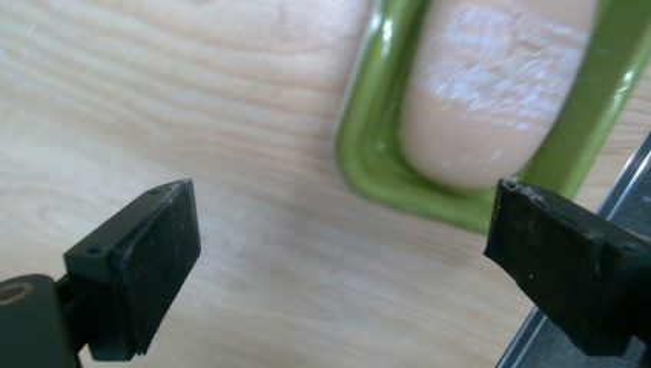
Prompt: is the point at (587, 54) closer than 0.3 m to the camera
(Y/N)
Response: Y

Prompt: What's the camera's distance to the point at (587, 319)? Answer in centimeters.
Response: It's about 6.4 cm away.

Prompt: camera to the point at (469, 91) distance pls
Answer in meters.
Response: That's 0.131 m.

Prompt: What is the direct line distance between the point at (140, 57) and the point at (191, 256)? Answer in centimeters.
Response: It comes to 9.9 cm.

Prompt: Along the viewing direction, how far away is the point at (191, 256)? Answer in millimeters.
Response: Estimated at 93 mm.

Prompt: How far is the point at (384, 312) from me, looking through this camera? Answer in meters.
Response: About 0.179 m.

